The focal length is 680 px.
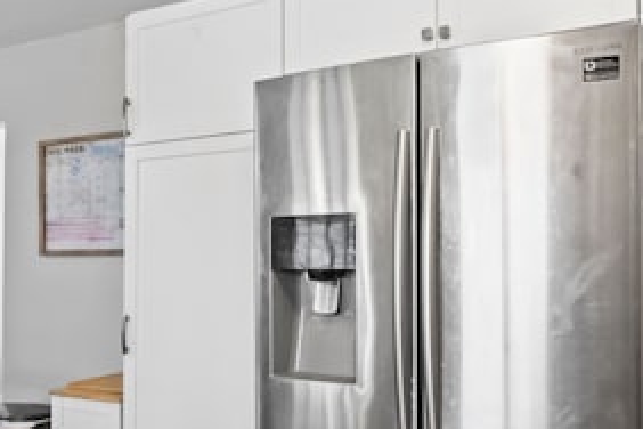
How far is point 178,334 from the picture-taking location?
89.1 inches

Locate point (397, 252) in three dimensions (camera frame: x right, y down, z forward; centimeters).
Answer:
(18, 10, 171)

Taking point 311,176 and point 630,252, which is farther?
point 311,176

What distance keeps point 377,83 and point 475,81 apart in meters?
0.24

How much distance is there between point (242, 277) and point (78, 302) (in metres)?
1.50

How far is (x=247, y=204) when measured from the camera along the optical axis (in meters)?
2.24

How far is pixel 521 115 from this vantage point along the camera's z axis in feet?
5.47

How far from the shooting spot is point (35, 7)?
3.20m

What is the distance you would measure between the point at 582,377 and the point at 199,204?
1.31m

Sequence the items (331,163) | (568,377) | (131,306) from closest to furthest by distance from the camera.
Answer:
(568,377) → (331,163) → (131,306)

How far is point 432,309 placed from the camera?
5.44 ft

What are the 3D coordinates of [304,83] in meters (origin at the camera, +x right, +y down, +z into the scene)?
(-0.06, -0.34, 1.92)

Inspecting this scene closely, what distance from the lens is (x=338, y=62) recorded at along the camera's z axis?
7.18 feet

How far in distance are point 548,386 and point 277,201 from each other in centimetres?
84

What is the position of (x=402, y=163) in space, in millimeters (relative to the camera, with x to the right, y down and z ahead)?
(190, -116, 1745)

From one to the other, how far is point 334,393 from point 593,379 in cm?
61

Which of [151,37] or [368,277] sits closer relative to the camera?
[368,277]

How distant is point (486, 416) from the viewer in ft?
5.22

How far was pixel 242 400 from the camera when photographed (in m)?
2.13

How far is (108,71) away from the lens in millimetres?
3403

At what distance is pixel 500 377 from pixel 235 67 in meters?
1.32

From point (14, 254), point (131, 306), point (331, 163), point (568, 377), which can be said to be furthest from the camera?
point (14, 254)

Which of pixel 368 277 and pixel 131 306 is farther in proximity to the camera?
pixel 131 306
